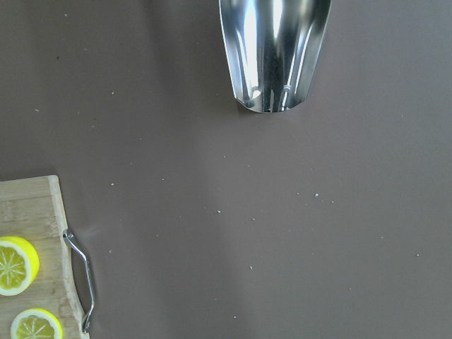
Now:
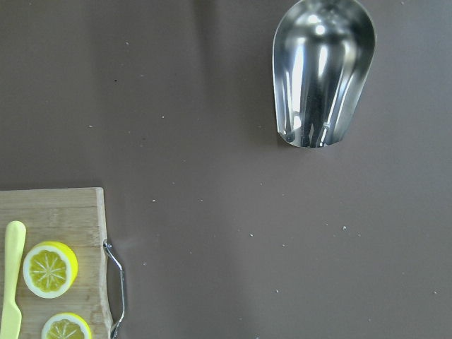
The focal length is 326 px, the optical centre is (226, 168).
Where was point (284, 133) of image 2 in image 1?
[242, 99]
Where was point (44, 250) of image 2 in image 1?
[0, 246]
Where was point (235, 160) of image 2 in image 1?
[194, 133]
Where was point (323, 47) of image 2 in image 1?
[276, 2]
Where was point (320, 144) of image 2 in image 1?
[282, 108]
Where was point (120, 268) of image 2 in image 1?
[84, 257]
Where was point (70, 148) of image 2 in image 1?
[18, 136]
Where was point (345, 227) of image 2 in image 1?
[317, 195]
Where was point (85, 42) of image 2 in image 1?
[20, 17]
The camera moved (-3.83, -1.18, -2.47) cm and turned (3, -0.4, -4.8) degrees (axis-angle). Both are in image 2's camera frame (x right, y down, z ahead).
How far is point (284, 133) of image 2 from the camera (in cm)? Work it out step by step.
In image 1: (242, 99)
Lens distortion: small
With the camera's turn undone = (242, 99) rotated by (-3, 0.4, 4.8) degrees = (249, 118)
Shift in x = 249 − 284 = -35 px
Pixels from centre = 249 − 226 = 23 px
Depth = (focal length × move right − pixels from centre × move ahead) / shift = (326 × (-3.83) − 23 × (-2.47)) / (-35) = (-1248.58 − (-56.81)) / (-35) = -1191.77 / (-35) = 34.1 cm
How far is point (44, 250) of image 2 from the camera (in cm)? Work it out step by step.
In image 1: (0, 246)
Lens distortion: small
With the camera's turn undone = (0, 246) rotated by (-3, 0.4, 4.8) degrees = (-6, 244)
Shift in x = -6 − 44 = -50 px
Pixels from centre = -6 − 226 = -232 px
Depth = (focal length × move right − pixels from centre × move ahead) / shift = (326 × (-3.83) − (-232) × (-2.47)) / (-50) = (-1248.58 − 573.04) / (-50) = -1821.62 / (-50) = 36.4 cm
